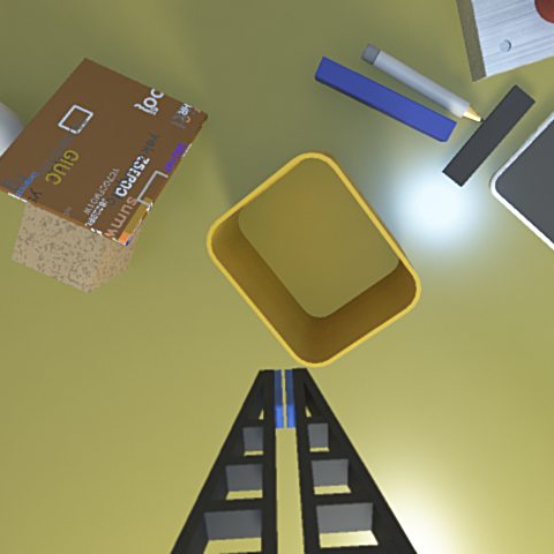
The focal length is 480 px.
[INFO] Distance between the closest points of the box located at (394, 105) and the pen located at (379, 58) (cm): 0.6
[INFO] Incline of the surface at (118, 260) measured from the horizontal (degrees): 90
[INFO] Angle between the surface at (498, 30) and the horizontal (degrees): 0
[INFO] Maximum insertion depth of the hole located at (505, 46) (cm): 0.3
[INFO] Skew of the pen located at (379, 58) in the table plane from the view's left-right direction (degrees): 28
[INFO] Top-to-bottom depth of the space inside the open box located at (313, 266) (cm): 8.3
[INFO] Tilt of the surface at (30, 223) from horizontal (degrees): 0
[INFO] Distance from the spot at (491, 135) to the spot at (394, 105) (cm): 7.5
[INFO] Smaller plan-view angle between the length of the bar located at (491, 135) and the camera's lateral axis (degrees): 54
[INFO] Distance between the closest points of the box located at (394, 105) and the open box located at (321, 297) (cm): 4.0
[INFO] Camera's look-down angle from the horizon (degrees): 73
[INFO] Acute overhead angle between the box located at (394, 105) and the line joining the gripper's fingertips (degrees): 27
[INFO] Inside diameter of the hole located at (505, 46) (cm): 0.7
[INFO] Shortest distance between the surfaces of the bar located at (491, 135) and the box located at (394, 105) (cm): 1.5
